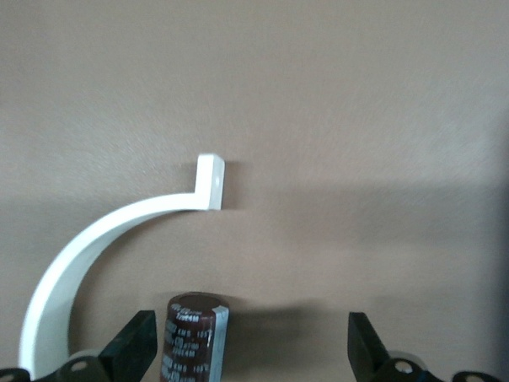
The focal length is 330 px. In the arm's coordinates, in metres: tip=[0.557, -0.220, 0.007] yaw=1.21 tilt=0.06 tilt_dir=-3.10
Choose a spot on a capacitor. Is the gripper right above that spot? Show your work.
Capacitor: at (197, 315)
Spot straight below the gripper: (253, 321)
Gap right in the picture ≈ -0.022 m
Gap up in the picture ≈ 0.014 m
Picture right, in the arm's axes = (cos(yaw), sin(yaw)) = (cos(1.21), sin(1.21)) = (0.353, 0.936)
Picture up, in the arm's axes = (-sin(yaw), cos(yaw)) = (-0.936, 0.353)
Move = gap right * picture right + gap up * picture up = -0.022 * (0.353, 0.936) + 0.014 * (-0.936, 0.353) = (-0.021, -0.016) m
New position = tip + move = (0.557, -0.220) + (-0.021, -0.016) = (0.536, -0.236) m
Distance to move = sqrt((-0.021)^2 + (-0.016)^2) = 0.026 m
Lined up (within 0.02 m)? 0.026 >= 0.02, so no
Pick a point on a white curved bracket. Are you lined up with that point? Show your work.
White curved bracket: at (44, 352)
Spot straight below the gripper: (253, 321)
Gap right in the picture ≈ -0.103 m
Gap up in the picture ≈ -0.009 m
Picture right, in the arm's axes = (cos(yaw), sin(yaw)) = (cos(1.21), sin(1.21)) = (0.353, 0.936)
Picture up, in the arm's axes = (-sin(yaw), cos(yaw)) = (-0.936, 0.353)
Move = gap right * picture right + gap up * picture up = -0.103 * (0.353, 0.936) + (-0.009) * (-0.936, 0.353) = (-0.028, -0.100) m
New position = tip + move = (0.557, -0.220) + (-0.028, -0.100) = (0.529, -0.320) m
Distance to move = sqrt((-0.028)^2 + (-0.100)^2) = 0.104 m
Lined up (within 0.02 m)? 0.104 >= 0.02, so no
